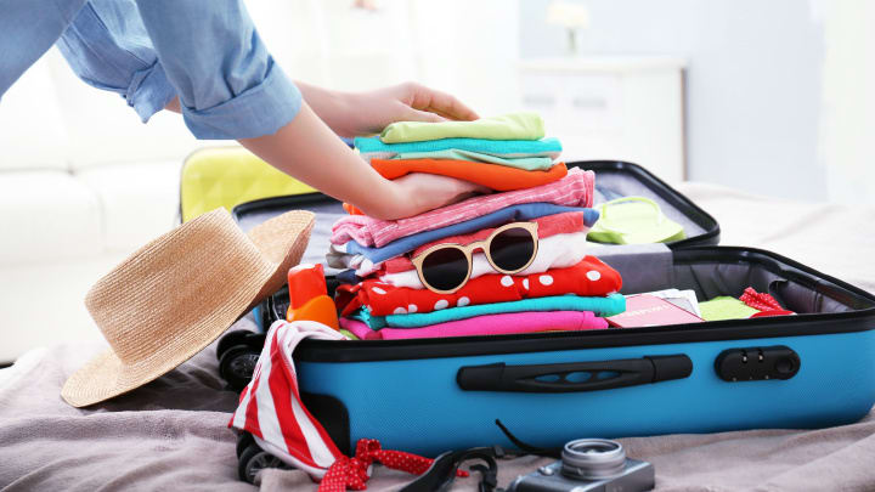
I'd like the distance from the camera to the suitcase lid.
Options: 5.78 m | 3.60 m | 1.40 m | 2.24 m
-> 2.24 m
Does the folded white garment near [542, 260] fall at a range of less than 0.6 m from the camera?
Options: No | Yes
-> No
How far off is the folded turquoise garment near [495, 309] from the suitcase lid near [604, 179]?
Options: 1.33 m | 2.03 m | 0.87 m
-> 0.87 m
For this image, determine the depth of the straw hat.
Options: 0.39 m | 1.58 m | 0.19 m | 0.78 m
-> 1.58 m
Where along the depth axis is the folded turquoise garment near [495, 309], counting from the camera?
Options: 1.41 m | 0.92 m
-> 1.41 m
